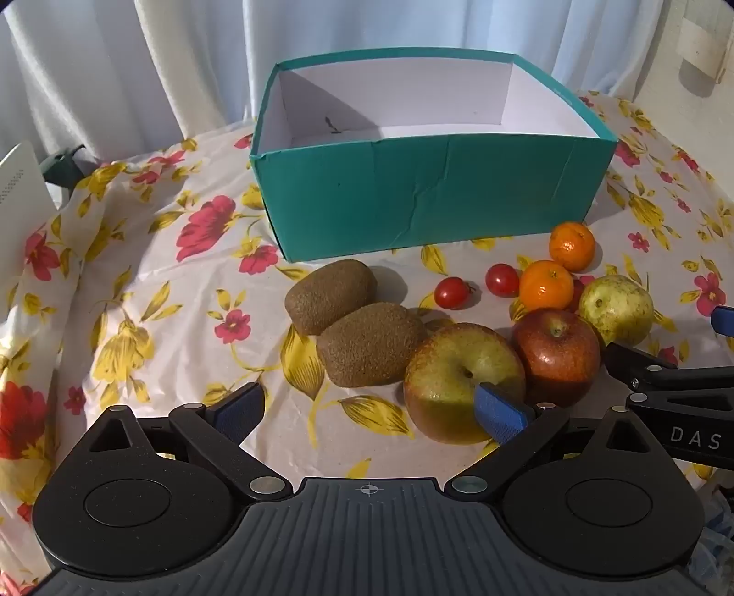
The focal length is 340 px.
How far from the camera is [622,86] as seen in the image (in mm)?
447

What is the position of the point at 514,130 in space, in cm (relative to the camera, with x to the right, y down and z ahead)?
(18.5, -21.5, 36.3)

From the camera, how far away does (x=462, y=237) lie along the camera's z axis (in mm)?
281

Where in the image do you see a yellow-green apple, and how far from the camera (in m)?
[464, 381], 0.170 m

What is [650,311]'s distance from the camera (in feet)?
0.601

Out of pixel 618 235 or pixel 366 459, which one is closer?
pixel 366 459

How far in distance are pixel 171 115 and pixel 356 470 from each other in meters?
0.510

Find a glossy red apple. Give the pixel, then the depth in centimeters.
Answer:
(556,351), 17.9 centimeters

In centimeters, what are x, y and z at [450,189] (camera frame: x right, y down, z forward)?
(6.0, -8.1, 23.1)

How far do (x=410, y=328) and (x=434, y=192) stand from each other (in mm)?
100

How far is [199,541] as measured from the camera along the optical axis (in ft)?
0.134

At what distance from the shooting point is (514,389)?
16.8cm

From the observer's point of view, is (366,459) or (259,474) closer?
(259,474)

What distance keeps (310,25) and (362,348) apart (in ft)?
1.325

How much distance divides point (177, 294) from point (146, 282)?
49mm

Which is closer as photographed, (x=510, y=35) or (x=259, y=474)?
(x=259, y=474)

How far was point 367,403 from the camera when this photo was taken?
22.2 cm

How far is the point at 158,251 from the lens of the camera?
0.307m

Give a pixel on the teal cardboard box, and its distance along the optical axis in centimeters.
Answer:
[413,197], 23.5 centimeters

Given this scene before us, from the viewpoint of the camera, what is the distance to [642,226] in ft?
0.978
